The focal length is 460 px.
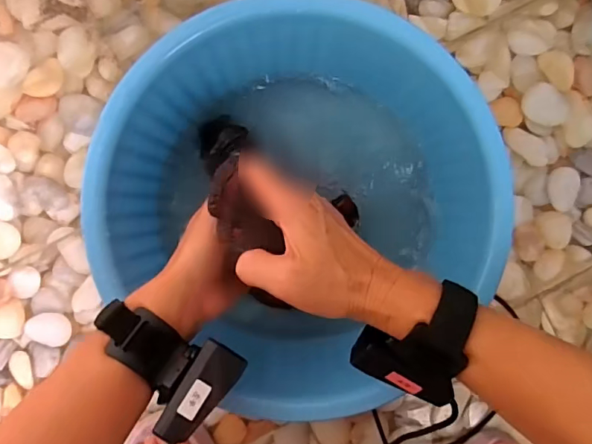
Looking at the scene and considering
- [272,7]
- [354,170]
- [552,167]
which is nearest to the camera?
[272,7]

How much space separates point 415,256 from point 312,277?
0.230m

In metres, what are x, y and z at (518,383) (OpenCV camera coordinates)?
(0.123, 0.089, 0.258)

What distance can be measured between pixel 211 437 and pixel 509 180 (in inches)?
16.40

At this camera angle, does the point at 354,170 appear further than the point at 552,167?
No

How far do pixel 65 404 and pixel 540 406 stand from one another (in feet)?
0.891

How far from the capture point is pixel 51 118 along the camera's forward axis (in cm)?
51.4

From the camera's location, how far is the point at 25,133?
514 millimetres

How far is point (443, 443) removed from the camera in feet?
1.770

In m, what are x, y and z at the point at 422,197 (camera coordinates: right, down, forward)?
(0.128, -0.025, 0.470)

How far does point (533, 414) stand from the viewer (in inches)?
10.33

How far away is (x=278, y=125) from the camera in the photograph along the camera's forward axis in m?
0.474

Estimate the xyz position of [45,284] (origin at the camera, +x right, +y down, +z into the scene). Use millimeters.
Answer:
(-284, 70, 524)

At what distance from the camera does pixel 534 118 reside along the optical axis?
0.530m

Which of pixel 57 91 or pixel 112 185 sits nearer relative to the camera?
pixel 112 185

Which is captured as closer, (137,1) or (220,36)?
(220,36)

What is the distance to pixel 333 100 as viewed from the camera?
47.9cm

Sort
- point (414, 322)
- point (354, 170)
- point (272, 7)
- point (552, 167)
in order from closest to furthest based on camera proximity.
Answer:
point (414, 322) → point (272, 7) → point (354, 170) → point (552, 167)

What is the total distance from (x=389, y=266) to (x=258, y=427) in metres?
0.335

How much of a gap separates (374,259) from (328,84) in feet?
0.826

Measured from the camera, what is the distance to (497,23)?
51.9 cm

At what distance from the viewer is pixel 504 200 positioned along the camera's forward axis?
0.378 m

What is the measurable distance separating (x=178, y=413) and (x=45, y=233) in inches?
12.56
